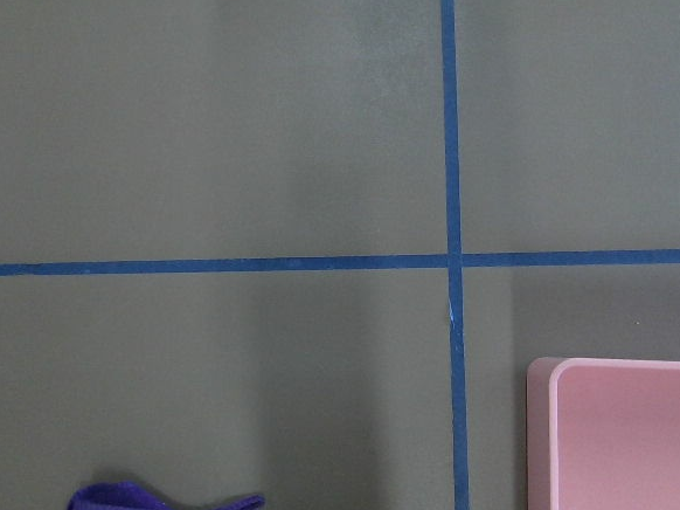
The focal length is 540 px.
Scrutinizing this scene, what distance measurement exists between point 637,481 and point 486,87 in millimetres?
301

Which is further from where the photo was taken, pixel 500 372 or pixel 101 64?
pixel 101 64

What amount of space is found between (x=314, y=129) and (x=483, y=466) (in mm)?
281

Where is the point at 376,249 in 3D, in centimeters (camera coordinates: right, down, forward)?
(2.8, -0.4, 41.0)

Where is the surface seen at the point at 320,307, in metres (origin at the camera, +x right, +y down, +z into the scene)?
(-0.015, 0.040, 0.412)

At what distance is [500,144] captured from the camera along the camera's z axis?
0.404 m

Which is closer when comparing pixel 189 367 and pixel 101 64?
pixel 189 367

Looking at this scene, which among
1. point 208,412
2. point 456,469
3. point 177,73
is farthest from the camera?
point 177,73

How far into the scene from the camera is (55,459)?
43.0cm

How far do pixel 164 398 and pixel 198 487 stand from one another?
7.1cm

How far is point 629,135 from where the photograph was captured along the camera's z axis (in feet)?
1.287

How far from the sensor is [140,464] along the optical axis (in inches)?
16.56

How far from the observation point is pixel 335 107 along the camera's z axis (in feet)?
1.390

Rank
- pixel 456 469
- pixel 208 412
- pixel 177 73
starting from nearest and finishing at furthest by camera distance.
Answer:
pixel 456 469 < pixel 208 412 < pixel 177 73

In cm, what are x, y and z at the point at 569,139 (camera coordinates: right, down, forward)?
(17.1, -8.6, 39.8)

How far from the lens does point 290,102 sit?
0.429m

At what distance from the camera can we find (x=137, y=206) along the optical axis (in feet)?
1.439

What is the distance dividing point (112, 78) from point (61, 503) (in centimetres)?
34.2

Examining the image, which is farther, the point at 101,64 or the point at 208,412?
the point at 101,64

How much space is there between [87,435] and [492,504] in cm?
31.1

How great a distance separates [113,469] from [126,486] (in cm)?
2.0

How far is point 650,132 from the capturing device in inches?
15.37

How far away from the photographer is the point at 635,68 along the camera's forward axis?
0.396 meters
